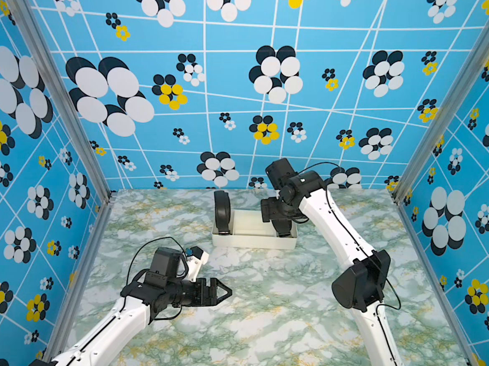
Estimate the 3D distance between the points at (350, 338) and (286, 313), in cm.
18.9
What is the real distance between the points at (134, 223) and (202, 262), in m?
0.48
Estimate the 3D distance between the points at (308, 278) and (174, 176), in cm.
63.6
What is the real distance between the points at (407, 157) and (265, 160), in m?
0.52
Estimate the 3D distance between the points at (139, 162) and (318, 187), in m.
0.73
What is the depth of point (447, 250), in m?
1.00
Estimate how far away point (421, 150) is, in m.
1.07
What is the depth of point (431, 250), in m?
1.07
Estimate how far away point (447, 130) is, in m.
0.99
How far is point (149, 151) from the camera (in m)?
1.11
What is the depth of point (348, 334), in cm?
87.9
